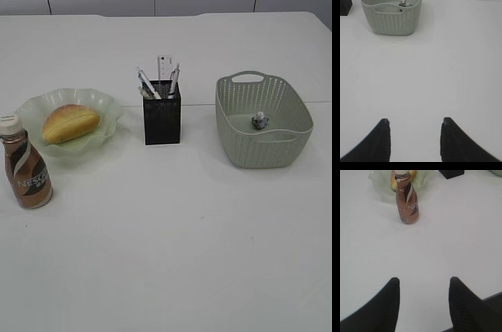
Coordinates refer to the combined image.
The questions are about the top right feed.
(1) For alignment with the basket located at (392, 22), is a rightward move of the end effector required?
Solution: No.
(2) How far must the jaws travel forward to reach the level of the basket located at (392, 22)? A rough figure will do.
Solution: 0.41 m in the pointing direction.
